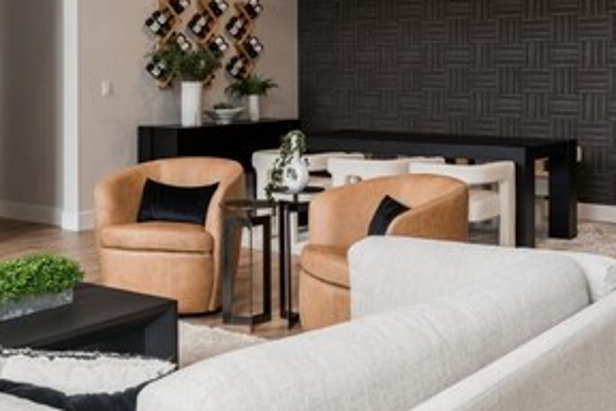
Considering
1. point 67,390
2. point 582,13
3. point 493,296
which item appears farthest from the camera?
point 582,13

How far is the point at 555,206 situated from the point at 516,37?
5.63 ft

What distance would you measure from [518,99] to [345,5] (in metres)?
1.96

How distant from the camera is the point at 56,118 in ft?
24.1

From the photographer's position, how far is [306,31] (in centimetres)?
899

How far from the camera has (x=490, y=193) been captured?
6.13 m

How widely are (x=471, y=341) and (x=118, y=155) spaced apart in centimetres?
596

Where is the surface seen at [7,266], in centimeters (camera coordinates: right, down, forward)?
(-93, 18, 302)

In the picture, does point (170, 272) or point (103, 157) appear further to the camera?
point (103, 157)

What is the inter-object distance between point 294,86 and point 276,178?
4518 millimetres

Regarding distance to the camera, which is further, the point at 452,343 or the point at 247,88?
the point at 247,88

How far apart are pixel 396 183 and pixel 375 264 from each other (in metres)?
1.60

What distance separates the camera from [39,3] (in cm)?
739

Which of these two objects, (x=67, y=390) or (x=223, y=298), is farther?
(x=223, y=298)

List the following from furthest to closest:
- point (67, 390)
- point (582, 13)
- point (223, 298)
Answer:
point (582, 13) → point (223, 298) → point (67, 390)

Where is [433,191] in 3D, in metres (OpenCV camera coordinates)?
(0.55, -0.06, 4.14)

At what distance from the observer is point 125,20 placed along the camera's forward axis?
7.36 metres

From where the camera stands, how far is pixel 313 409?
4.66 feet

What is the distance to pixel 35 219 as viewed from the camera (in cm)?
763

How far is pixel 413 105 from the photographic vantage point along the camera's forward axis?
27.4ft

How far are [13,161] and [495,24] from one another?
13.5 feet

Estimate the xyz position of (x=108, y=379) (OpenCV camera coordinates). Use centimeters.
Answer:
(-33, 29, 162)

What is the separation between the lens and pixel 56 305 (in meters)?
3.13
